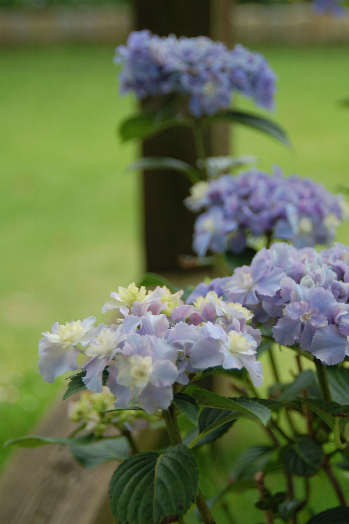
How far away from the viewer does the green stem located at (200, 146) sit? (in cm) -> Its depth is about 91.2 cm.
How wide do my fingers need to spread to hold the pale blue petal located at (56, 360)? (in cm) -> 2.6 cm wide.
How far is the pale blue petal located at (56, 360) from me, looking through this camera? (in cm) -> I'd estimate 52.5 cm.
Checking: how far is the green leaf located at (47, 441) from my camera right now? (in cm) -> The depth is 58.7 cm.
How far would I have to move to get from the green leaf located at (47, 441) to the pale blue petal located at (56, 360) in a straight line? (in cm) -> That's roughly 8.9 cm.
